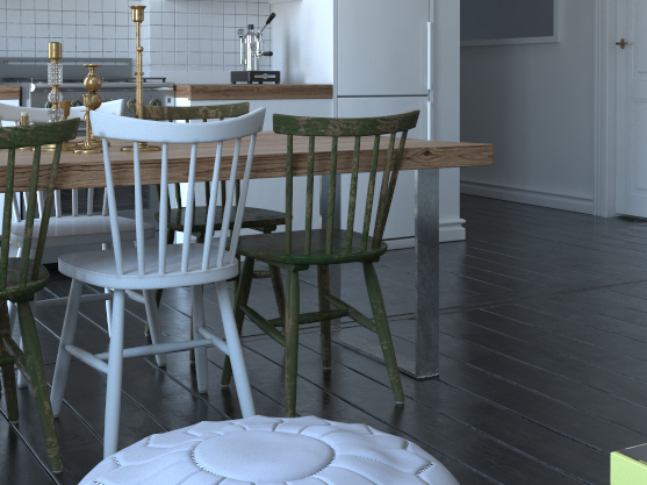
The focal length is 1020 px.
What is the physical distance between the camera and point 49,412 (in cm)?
247

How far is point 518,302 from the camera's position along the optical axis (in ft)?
13.8

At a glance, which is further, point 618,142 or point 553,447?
point 618,142

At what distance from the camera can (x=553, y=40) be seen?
6.92 meters

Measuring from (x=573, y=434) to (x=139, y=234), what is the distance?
1.22 m

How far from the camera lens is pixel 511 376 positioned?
3.23 meters

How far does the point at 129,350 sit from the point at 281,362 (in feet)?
2.48

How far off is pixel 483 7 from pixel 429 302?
15.9 ft

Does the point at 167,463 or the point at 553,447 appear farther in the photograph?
the point at 553,447

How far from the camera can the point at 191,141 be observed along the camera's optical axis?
2423 mm

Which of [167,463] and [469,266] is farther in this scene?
[469,266]

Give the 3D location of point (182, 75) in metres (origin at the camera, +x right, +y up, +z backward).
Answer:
(-0.77, 0.91, -5.50)

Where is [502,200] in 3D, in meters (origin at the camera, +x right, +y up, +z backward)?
(1.32, 0.31, -7.56)

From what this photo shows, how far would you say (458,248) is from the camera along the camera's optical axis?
5.52 meters

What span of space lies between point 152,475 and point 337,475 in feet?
0.85

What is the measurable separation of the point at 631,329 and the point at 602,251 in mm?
1676

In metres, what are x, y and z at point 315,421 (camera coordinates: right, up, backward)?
(-0.01, -0.29, -1.73)

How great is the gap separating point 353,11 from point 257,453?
3941 mm

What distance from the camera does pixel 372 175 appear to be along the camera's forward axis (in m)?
2.78

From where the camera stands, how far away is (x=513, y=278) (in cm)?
471

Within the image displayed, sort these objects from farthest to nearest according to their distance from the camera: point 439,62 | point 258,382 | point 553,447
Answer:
point 439,62 > point 258,382 > point 553,447

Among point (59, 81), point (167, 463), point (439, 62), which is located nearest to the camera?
point (167, 463)

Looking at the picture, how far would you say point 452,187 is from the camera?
18.8ft
